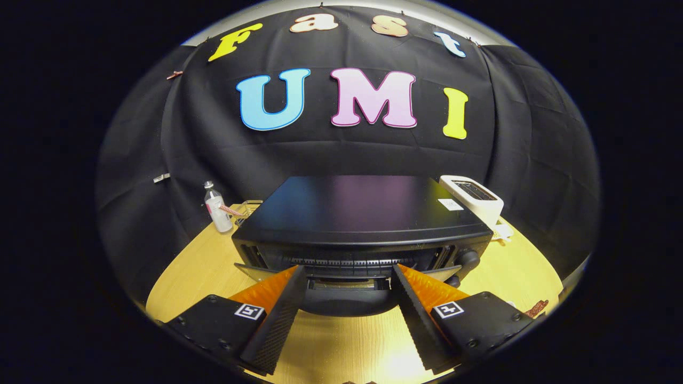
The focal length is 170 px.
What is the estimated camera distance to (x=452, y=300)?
72mm

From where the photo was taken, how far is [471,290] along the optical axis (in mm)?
239

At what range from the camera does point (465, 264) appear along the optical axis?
16.8 centimetres

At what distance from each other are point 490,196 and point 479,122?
64.8 centimetres

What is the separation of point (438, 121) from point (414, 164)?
0.851 ft

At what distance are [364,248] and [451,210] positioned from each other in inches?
5.61

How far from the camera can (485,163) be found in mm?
743

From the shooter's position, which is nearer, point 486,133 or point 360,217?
point 360,217

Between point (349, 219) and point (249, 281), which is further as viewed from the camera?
point (249, 281)

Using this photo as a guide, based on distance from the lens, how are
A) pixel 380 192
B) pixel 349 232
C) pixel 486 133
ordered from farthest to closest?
pixel 486 133, pixel 380 192, pixel 349 232

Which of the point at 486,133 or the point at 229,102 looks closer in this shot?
the point at 229,102

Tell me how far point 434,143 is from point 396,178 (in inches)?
20.17

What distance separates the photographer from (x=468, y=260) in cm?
16.6

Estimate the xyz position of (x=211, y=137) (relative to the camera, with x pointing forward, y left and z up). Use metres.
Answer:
(0.531, 0.579, 0.300)

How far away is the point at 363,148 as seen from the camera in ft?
2.182

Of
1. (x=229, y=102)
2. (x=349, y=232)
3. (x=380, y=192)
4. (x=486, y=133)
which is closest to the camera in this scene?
(x=349, y=232)

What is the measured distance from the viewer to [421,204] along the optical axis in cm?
23.3

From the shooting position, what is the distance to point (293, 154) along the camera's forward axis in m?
0.647

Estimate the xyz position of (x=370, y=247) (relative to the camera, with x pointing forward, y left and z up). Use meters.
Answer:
(0.164, -0.023, -0.054)

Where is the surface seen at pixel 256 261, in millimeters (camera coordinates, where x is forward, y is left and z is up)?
(195, 119, -94)

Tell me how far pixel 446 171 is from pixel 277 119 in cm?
79.3

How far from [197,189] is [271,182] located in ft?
1.246

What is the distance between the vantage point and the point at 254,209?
45.7 cm
